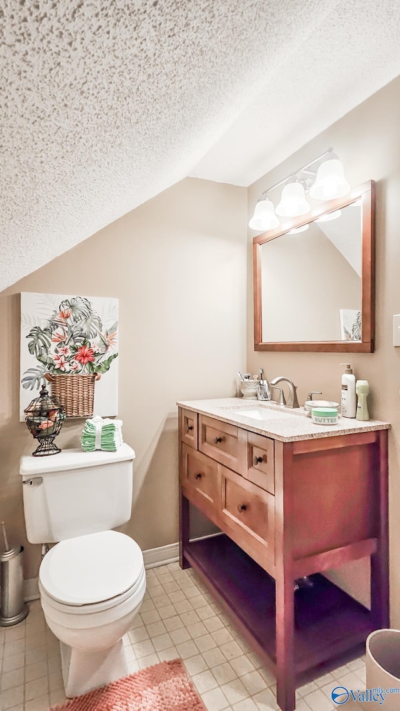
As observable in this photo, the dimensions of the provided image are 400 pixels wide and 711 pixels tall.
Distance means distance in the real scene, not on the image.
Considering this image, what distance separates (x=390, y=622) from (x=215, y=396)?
1.36 meters

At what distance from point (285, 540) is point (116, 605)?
615mm

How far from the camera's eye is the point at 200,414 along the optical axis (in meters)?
1.91

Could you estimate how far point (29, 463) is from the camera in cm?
163

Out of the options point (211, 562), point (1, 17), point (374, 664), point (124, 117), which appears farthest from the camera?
point (211, 562)

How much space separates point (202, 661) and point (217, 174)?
248cm

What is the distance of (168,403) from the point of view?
7.25 feet

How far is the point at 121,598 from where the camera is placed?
125cm

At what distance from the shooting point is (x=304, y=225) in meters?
1.93

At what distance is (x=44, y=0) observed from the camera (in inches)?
12.4

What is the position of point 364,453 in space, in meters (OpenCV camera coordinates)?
(0.67, 0.39, 1.48)

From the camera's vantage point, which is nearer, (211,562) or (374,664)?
(374,664)

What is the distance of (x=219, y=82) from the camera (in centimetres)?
65

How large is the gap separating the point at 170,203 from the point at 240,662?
2.29 metres

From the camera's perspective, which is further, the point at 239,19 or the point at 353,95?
the point at 353,95

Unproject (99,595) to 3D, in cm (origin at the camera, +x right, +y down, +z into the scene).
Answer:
(-34, 81, 124)

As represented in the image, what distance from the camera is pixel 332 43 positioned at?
132 cm

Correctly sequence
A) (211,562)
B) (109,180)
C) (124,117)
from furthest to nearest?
(211,562) → (109,180) → (124,117)

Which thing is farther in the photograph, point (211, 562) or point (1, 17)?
point (211, 562)

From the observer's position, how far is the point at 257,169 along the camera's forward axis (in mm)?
2213

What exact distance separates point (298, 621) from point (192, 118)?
190cm

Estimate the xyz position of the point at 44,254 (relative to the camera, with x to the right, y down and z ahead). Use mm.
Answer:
(-587, -383, 1385)

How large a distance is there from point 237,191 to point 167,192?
50cm
